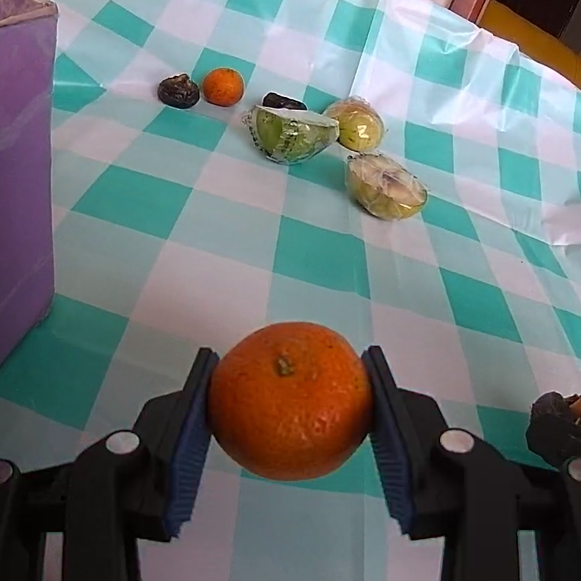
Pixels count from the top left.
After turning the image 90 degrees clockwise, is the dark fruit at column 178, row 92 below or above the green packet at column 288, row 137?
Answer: above
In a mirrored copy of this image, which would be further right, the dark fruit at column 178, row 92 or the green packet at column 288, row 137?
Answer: the dark fruit
